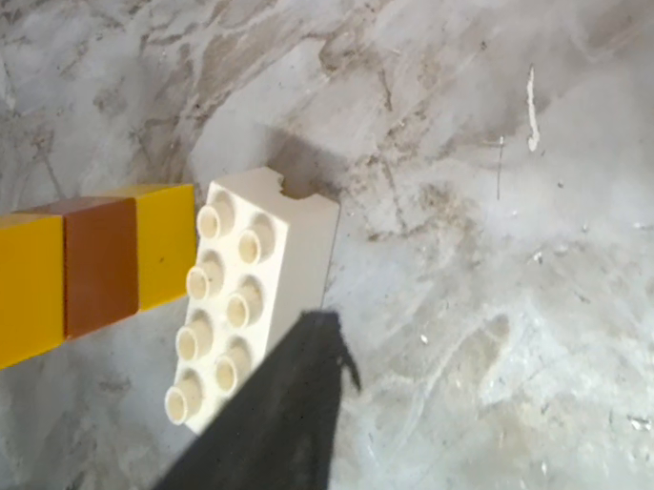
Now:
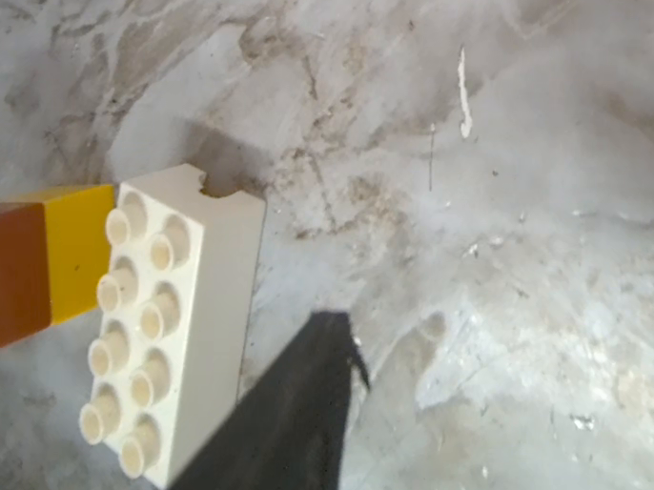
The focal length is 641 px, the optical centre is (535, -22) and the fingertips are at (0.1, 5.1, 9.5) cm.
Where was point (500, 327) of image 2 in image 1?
[563, 330]
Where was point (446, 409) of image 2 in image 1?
[508, 406]
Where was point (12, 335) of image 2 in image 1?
[105, 319]
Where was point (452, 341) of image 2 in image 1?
[515, 342]
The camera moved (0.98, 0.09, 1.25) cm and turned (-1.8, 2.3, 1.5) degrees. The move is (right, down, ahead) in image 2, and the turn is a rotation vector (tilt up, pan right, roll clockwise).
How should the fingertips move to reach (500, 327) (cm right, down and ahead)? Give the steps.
In image 1: (563, 330)
Lens distortion: small
Without the rotation = (563, 330) rotated by (1.8, -2.3, -1.5) degrees = (546, 303)
Shift in x = 546 - 500 = 46 px
Pixels from centre = 546 - 535 = 11 px
Depth = (focal length * move right - pixels from centre * move ahead) / shift = (641 * 0.98 - 11 * 1.25) / 46 = (628.18 - 13.75) / 46 = 614.43 / 46 = 13.4 cm
Right of the camera: about -0.7 cm
Down from the camera: about 6.9 cm
From the fingertips = (right, down, depth) - fingertips = (-0.7, 6.9, 13.4) - (0.1, 5.1, 9.5) = (-0.8, 1.8, 3.9) cm
Is that point where the fingertips would close? no
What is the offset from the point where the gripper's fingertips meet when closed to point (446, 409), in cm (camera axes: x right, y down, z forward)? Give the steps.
In image 1: (508, 406)
Lens distortion: small
Without the rotation = (508, 406) rotated by (1.8, -2.3, -1.5) degrees = (494, 379)
Shift in x = 494 - 446 = 48 px
Pixels from centre = 494 - 535 = -41 px
Depth = (focal length * move right - pixels from centre * move ahead) / shift = (641 * 0.98 - (-41) * 1.25) / 48 = (628.18 - (-51.25)) / 48 = 679.43 / 48 = 14.2 cm
Right of the camera: about -2.0 cm
Down from the camera: about 8.9 cm
From the fingertips = (right, down, depth) - fingertips = (-2.0, 8.9, 14.2) - (0.1, 5.1, 9.5) = (-2.1, 3.8, 4.7) cm
Is that point where the fingertips would close? no
